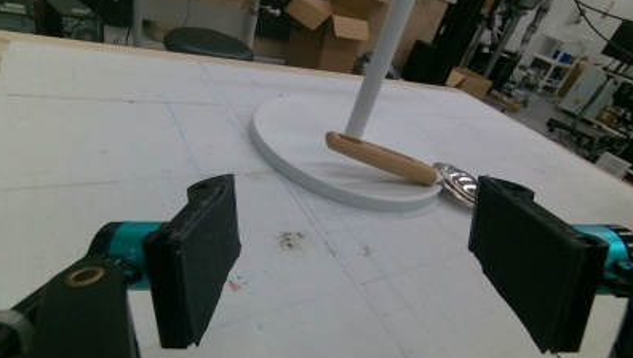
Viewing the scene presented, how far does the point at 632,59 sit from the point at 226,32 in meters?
3.43

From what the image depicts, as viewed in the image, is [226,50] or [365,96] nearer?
[365,96]

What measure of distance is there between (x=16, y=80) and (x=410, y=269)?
36.8cm

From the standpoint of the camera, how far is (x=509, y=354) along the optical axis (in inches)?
8.14

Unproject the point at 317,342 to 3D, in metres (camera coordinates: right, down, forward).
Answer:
(0.001, 0.085, 0.180)

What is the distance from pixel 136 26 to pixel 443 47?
1503mm

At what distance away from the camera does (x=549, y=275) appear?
0.07 metres

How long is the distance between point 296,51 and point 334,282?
260.4 centimetres

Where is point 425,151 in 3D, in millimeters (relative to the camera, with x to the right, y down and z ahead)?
(129, -33, 407)

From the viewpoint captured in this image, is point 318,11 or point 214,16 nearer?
point 214,16

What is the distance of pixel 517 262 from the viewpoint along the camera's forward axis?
0.268 feet

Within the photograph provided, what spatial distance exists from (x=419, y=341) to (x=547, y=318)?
142 millimetres

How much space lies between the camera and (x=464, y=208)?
33.8 cm

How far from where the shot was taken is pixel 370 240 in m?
0.26

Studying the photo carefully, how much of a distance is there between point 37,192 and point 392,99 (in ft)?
1.62

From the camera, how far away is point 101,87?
1.114 feet

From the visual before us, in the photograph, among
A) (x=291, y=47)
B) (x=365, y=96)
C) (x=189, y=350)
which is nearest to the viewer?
(x=189, y=350)

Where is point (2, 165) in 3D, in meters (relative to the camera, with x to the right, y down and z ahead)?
(-0.199, -0.009, 0.221)

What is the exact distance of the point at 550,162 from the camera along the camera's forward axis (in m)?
0.55

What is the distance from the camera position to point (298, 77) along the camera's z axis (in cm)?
53.3

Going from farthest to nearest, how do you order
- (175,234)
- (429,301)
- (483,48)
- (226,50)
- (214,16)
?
1. (483,48)
2. (214,16)
3. (226,50)
4. (429,301)
5. (175,234)

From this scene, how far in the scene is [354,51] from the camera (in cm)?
238.2

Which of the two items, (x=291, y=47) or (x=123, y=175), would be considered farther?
(x=291, y=47)
